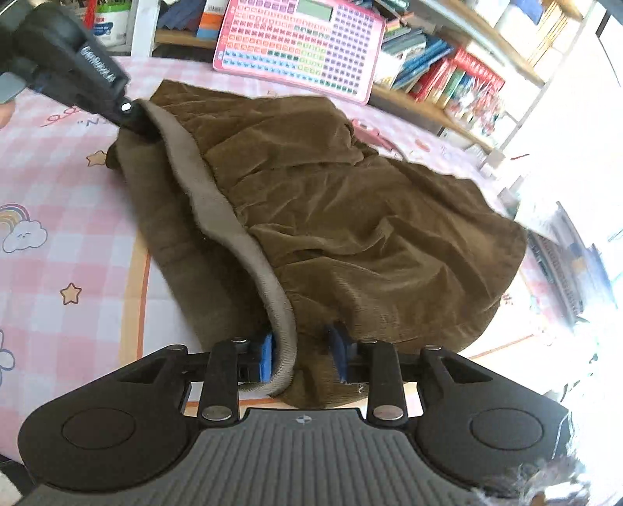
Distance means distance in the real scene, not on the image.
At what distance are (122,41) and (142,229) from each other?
541 millimetres

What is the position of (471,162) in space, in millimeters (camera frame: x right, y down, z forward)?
(425, -240, 605)

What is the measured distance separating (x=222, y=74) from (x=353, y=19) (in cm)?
28.5

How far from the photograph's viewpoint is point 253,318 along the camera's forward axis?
0.15 meters

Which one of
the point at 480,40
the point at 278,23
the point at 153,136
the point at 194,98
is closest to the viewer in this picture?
the point at 153,136

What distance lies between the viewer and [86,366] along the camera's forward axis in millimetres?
125

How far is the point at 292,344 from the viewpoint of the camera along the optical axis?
0.451 ft

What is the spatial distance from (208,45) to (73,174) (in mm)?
392

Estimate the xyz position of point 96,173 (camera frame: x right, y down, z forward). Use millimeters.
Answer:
(-183, -76, 205)

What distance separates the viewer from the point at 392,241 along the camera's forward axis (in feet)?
0.74

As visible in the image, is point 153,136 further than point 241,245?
Yes

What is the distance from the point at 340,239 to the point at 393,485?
180 mm

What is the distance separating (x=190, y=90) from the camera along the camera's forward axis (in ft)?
0.95

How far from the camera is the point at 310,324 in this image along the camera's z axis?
151mm

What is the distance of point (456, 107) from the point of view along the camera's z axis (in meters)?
0.61

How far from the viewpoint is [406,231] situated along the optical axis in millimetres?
242

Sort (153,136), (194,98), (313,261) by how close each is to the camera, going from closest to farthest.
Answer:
1. (313,261)
2. (153,136)
3. (194,98)

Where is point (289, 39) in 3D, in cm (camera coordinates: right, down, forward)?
(-2.0, -39.6, 41.4)

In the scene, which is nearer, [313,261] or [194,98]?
[313,261]

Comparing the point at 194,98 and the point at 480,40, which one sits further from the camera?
the point at 480,40

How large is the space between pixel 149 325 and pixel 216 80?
0.40m

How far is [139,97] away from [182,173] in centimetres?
24.8

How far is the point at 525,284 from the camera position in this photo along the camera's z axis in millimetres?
358
